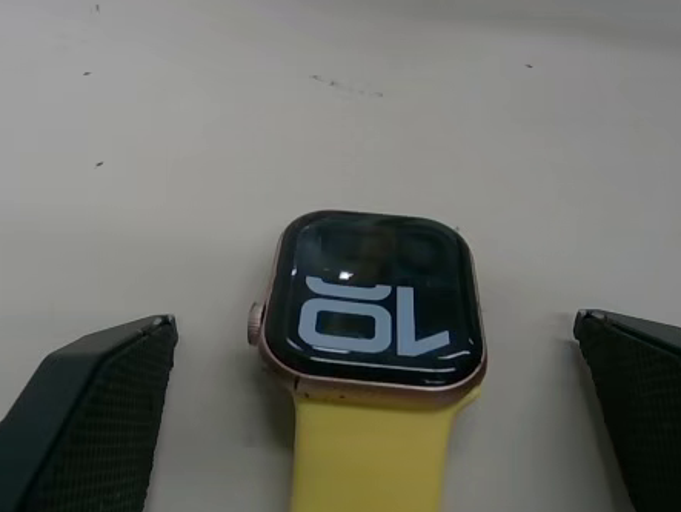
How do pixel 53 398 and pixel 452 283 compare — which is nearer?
pixel 53 398

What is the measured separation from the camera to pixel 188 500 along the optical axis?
87 mm

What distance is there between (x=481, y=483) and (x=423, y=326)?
2.6cm

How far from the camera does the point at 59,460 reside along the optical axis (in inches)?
2.39

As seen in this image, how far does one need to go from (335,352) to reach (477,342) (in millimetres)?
21

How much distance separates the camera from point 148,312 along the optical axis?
0.105 metres

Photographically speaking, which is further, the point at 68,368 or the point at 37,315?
the point at 37,315

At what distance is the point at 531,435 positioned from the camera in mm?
95

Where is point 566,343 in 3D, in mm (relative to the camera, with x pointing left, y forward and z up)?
(-39, 105, -15)

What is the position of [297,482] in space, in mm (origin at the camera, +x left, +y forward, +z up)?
(6, 80, -30)

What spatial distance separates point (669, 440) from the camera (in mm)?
76

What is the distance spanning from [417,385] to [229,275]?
0.044 m

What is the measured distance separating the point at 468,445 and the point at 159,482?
0.048m

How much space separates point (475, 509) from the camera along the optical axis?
0.089 m

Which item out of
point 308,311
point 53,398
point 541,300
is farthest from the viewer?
point 541,300

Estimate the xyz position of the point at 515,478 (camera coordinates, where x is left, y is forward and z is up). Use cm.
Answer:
(-2.7, 9.1, -3.4)

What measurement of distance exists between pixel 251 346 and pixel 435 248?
0.036 metres

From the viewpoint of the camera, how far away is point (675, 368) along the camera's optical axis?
0.074m

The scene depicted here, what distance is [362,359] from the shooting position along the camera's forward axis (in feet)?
0.275

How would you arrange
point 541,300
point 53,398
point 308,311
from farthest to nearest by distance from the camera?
1. point 541,300
2. point 308,311
3. point 53,398

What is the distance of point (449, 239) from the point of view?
10.0 cm

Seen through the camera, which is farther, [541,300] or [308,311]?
[541,300]
